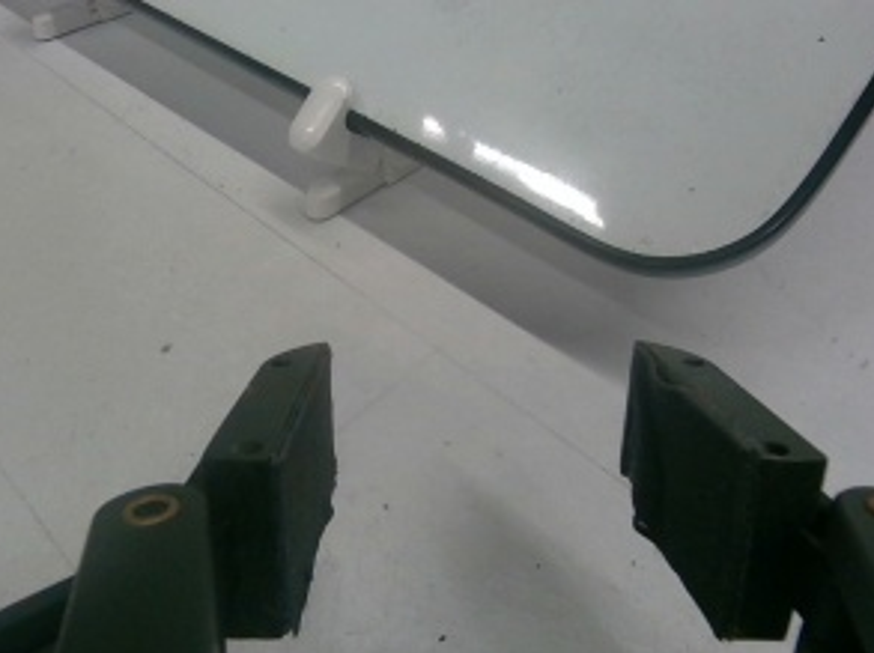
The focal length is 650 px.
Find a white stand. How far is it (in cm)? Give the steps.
Pixel: (374, 168)
Opposite edges: (310, 95), (364, 195)
Span in pixels = √((364 − 310)² + (195 − 95)²) = 114 px
Physical span ≈ 3.4 cm
Distance from the camera = focal length × physical span ÷ span in pixels = 650 × 3.4 ÷ 114 = 19.4 cm
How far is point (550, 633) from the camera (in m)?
0.123
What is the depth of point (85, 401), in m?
0.156
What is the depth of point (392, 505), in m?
0.140
